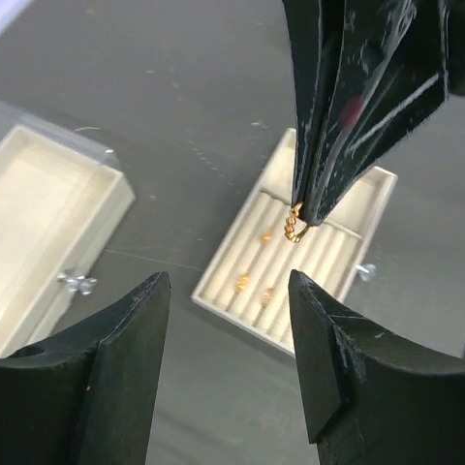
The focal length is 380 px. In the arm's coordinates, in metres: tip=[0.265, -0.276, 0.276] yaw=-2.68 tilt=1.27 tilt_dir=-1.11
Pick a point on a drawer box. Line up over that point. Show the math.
Drawer box: at (244, 281)
Going straight down, the gripper lands at: (233, 350)
Error right in the picture ≈ 0.012 m
Error up in the picture ≈ 0.067 m
Picture right, in the arm's axes = (cos(yaw), sin(yaw)) = (cos(-2.68), sin(-2.68)) = (-0.895, -0.445)
Picture up, in the arm's axes = (-sin(yaw), cos(yaw)) = (0.445, -0.895)
Move = error right · picture right + error up · picture up = 0.012 · (-0.895, -0.445) + 0.067 · (0.445, -0.895) = (0.019, -0.065) m
Goal = tip + move = (0.265, -0.276) + (0.019, -0.065) = (0.284, -0.341) m
Distance to move = √(0.019² + (-0.065)²) = 0.068 m
Lined up to begin with (within 0.02 m)? 0.068 ≥ 0.02, so no
